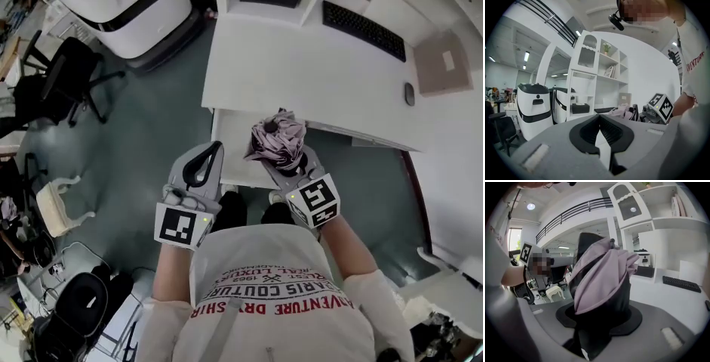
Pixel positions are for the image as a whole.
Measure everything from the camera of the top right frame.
**What's the z-distance of the spot at x=624, y=84 from the camera, in millimetres? Number only.**
1050

**Check if the spot at x=574, y=82 is closer to camera than the spot at x=646, y=87. Yes or no?**
No.

**Relative to the camera, is the spot at x=616, y=78 nearer than the spot at x=566, y=44? Yes or no?**
Yes.

**What's the camera's distance to the spot at x=607, y=77, in millimetres? Number only.**
712

**For this image, determine the depth of the spot at x=576, y=48. Answer in millimetres. Number only.**
486

